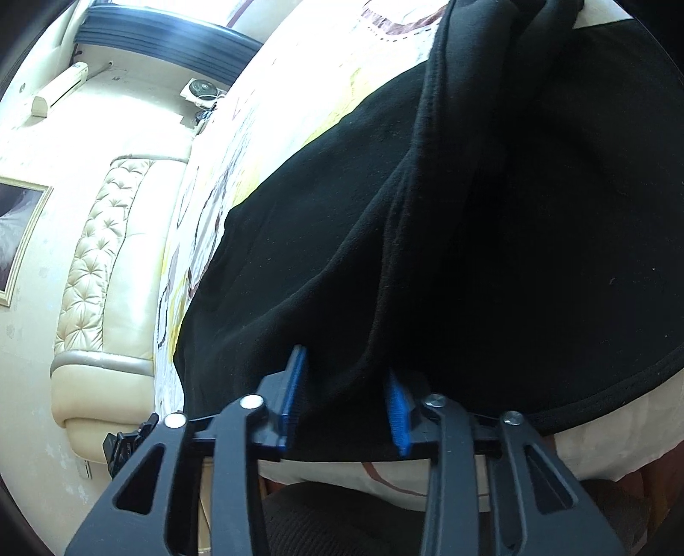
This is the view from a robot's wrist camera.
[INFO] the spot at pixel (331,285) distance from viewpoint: 11 cm
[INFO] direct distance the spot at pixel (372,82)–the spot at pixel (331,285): 16 cm
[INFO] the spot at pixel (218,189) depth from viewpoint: 44 cm
